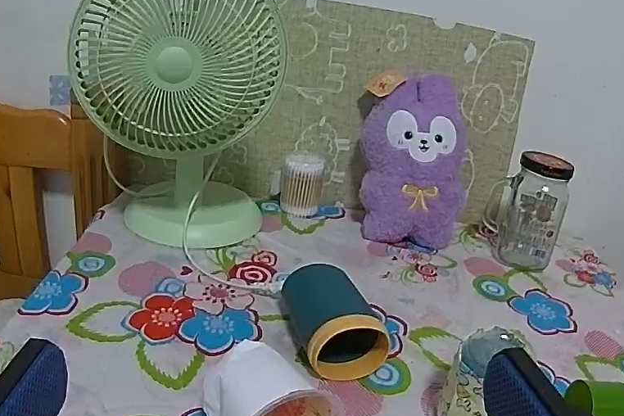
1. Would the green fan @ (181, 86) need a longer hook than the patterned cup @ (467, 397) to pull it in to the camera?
yes
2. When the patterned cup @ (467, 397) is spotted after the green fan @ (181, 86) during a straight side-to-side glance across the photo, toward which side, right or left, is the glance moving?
right
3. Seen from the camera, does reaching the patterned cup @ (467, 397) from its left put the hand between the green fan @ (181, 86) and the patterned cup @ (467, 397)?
yes
